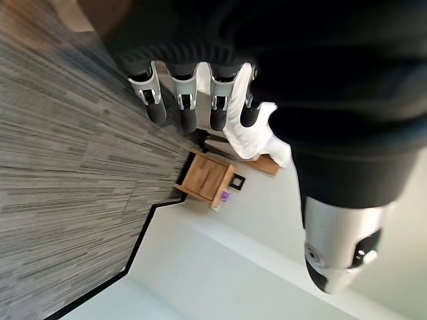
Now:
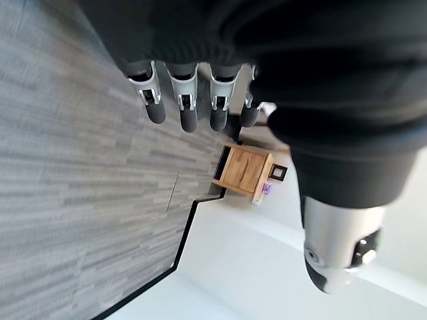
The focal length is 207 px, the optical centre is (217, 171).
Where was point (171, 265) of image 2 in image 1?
[122, 269]
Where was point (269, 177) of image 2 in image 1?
[229, 185]
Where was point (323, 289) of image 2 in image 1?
on the gripper
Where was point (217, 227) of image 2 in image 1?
[174, 232]
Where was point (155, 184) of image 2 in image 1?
[110, 189]
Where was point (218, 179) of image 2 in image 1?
[180, 184]
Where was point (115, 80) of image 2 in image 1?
[74, 85]
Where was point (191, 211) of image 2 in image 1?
[148, 214]
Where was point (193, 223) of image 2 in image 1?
[150, 227]
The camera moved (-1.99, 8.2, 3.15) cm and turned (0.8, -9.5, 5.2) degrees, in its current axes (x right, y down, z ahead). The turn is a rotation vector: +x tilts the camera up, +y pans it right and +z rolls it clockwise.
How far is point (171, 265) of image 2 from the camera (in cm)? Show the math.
Match in image 1: (122, 269)
Lens distortion: small
Corrected for the turn = (122, 269) rotated by (-0.8, 9.5, -5.2) degrees = (169, 273)
Shift in y = 273 - 265 = 8 px, too small to triangulate
Estimated depth: about 165.9 cm
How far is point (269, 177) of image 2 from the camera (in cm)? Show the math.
Match in image 1: (229, 185)
Lens distortion: small
Corrected for the turn = (229, 185) rotated by (-0.8, 9.5, -5.2) degrees = (265, 186)
Shift in y = 186 - 177 = 9 px, too small to triangulate
Estimated depth: about 190.2 cm
